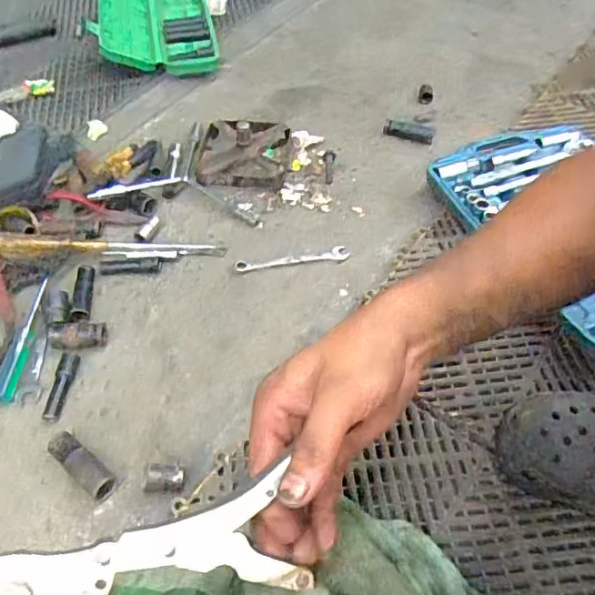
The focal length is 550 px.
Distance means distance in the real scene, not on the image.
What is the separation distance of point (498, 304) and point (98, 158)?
67.3cm

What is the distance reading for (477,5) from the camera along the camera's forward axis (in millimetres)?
1122

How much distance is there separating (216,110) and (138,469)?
62.1cm

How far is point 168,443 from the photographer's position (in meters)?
0.545

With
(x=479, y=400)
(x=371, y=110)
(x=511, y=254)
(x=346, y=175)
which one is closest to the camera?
(x=511, y=254)

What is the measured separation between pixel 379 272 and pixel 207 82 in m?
0.504

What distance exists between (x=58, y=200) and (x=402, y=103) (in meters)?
0.562

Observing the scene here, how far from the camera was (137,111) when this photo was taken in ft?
3.026

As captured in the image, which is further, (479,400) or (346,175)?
(346,175)

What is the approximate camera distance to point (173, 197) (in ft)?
2.565

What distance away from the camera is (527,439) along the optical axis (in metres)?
0.492

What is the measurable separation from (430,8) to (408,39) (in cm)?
12.1

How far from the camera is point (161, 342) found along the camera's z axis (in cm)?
61.6

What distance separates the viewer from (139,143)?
0.871 meters

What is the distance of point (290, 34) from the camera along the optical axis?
1080 millimetres

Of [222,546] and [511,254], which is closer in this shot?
[222,546]

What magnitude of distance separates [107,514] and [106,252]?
1.112 ft

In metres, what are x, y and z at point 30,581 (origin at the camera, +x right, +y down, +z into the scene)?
(-0.129, 0.138, 0.260)

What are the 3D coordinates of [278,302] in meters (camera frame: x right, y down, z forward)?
(-0.023, 0.007, 0.679)

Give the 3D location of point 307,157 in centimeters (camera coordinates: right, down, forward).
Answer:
(1.4, -21.2, 84.6)

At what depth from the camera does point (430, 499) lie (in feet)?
1.661

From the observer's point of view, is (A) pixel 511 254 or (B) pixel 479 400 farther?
(B) pixel 479 400

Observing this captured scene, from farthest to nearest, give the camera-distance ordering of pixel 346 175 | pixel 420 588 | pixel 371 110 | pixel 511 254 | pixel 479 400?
pixel 371 110 > pixel 346 175 > pixel 479 400 > pixel 420 588 > pixel 511 254
